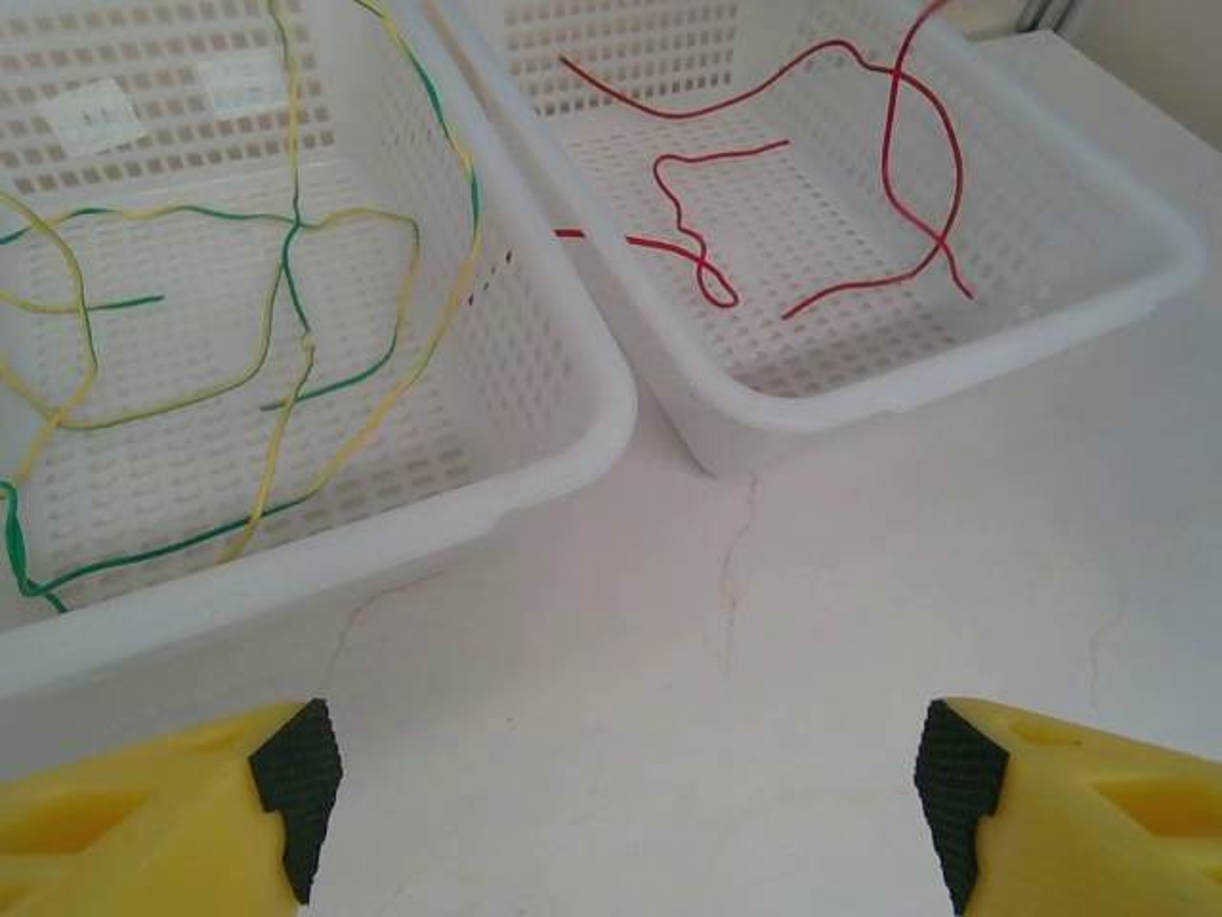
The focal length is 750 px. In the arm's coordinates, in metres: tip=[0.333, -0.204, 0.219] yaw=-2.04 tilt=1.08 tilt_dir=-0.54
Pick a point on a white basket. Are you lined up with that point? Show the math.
White basket: pixel (1072, 253)
Going straight down, the gripper lands at: (553, 904)
Offset right in the image ≈ 0.243 m
Offset up in the image ≈ 0.273 m
Image right, in the arm's axes = (cos(yaw), sin(yaw)) = (cos(-2.04), sin(-2.04)) = (-0.452, -0.892)
Image up, in the arm's axes = (-sin(yaw), cos(yaw)) = (0.892, -0.452)
Move = offset right × image right + offset up × image up = 0.243 × (-0.452, -0.892) + 0.273 × (0.892, -0.452) = (0.134, -0.340) m
Goal = tip + move = (0.333, -0.204) + (0.134, -0.340) = (0.467, -0.544) m
Distance to move = √(0.134² + (-0.340)²) = 0.365 m
Lined up (within 0.02 m)? 0.365 ≥ 0.02, so no
